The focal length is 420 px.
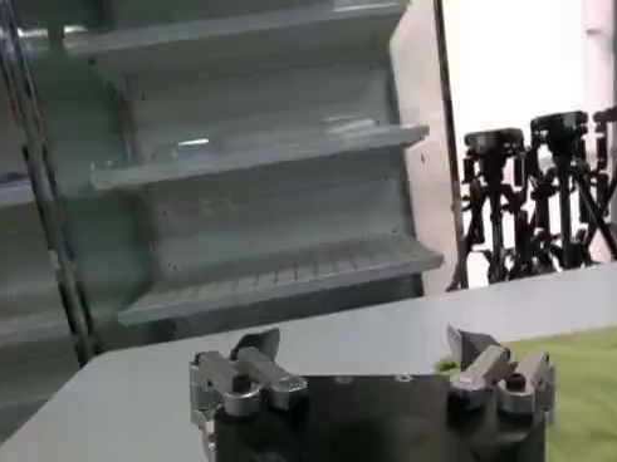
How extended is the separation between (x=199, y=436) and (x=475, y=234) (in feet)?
3.973

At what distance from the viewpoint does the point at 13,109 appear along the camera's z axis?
3.142 feet

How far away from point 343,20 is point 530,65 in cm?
100.8

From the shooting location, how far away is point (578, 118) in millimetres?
1290

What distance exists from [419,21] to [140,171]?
0.830 m

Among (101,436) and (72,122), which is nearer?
(101,436)

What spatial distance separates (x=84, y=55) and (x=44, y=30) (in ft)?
0.305

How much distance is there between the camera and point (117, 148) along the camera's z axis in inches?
52.83

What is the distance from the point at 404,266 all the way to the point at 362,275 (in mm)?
120

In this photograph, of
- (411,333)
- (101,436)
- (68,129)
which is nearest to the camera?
(101,436)

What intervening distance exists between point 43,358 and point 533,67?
217.6 cm

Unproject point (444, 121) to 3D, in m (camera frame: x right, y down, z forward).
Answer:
(0.349, -0.282, 1.042)

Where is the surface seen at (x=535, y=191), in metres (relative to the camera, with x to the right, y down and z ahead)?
(0.719, -0.125, 1.256)

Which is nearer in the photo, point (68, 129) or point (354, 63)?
point (68, 129)

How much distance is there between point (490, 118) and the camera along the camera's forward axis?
167.9 centimetres

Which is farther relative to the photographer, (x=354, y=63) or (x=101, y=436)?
(x=354, y=63)

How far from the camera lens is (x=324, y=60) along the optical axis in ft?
4.724

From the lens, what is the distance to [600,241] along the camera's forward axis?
58.58 inches

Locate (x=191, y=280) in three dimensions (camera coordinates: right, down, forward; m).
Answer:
(-0.367, 0.158, 1.344)

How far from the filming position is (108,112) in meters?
1.312

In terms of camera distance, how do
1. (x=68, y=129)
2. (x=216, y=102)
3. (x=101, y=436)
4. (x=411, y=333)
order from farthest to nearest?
(x=216, y=102)
(x=68, y=129)
(x=411, y=333)
(x=101, y=436)

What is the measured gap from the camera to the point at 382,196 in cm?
148.3

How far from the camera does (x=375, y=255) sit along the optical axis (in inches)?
50.00
